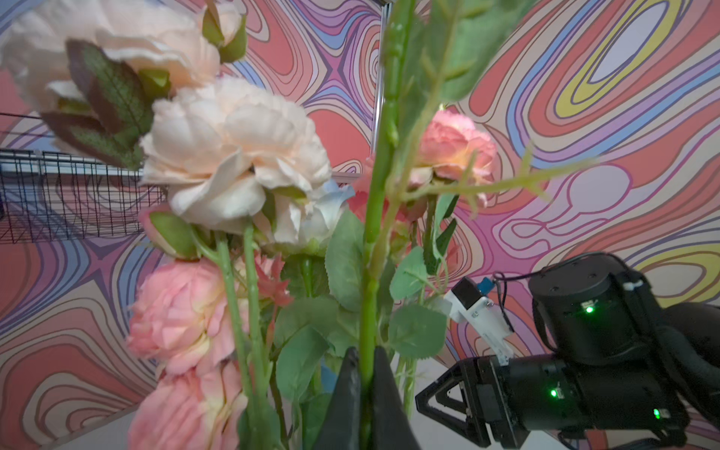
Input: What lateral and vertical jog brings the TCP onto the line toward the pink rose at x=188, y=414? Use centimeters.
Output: The offset is 7.1 centimeters left and 2.5 centimeters down.
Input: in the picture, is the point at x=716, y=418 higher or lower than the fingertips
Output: In the picture, the point at x=716, y=418 appears lower than the fingertips.
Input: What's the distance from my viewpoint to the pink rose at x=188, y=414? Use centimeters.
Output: About 10.3 centimeters from the camera.
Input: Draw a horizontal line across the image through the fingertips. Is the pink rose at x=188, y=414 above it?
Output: No.
